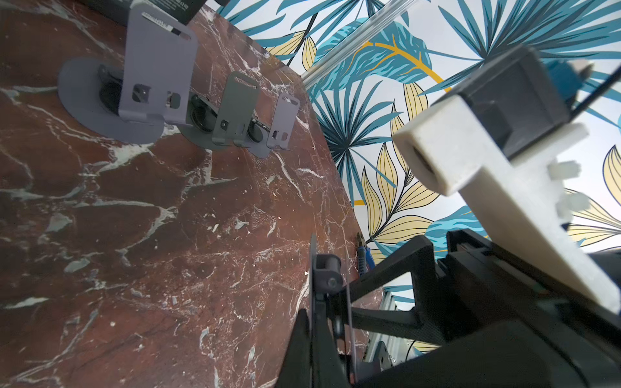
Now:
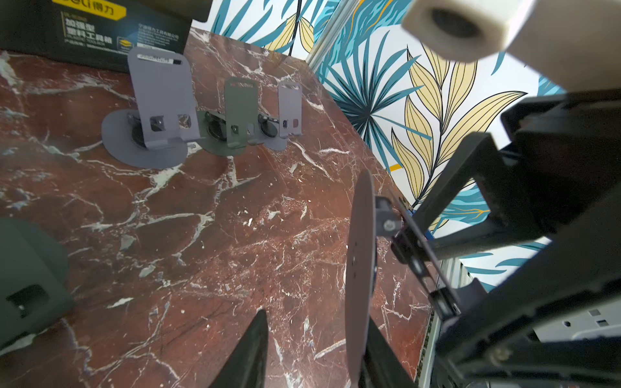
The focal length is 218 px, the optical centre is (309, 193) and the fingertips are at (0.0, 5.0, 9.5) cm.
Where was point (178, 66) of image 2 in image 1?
[184, 40]
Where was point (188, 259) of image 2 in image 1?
[134, 258]
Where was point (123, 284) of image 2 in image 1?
[39, 277]
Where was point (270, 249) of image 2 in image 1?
[230, 262]
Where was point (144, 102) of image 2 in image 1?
[133, 66]
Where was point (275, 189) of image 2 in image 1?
[248, 197]
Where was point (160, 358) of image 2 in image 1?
[67, 385]
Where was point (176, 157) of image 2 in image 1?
[147, 134]
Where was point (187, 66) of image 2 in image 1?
[195, 44]
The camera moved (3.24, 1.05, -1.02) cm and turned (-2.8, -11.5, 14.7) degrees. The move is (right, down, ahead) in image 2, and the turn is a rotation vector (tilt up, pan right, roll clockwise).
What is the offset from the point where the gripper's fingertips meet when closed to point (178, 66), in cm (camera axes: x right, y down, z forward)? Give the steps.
Same point in image 1: (184, 40)
Lens distortion: small, but non-square pixels can throw off triangulation
Depth by eye ≈ 22.2 cm
Right of the camera ≈ -13.4 cm
Down from the camera ≈ -12.2 cm
From the fingertips = (right, down, depth) - fingertips = (-13.4, -12.2, 22.2) - (0.0, 5.0, 9.5) = (-13.4, -17.2, 12.7) cm
Between the fingers? no
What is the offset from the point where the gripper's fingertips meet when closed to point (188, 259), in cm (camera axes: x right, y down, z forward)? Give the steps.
Same point in image 1: (134, 258)
Lens distortion: small
Corrected for the turn = (134, 258) rotated by (2.8, 11.5, -14.7) degrees = (215, 271)
Parallax in x = 215 - 188 = 27 px
Pixels from centre = 215 - 309 = -94 px
Depth = (focal length × move right - pixels from centre × move ahead) / parallax = (218 × 3.24 - (-94) × (-1.02)) / 27 = (706.32 - 95.88) / 27 = 610.44 / 27 = 22.6 cm
Right of the camera ≈ -12.6 cm
Down from the camera ≈ 6.4 cm
From the fingertips = (right, down, depth) - fingertips = (-12.6, 6.4, 22.6) - (0.0, 5.0, 9.5) = (-12.6, 1.4, 13.1) cm
Between the fingers? no
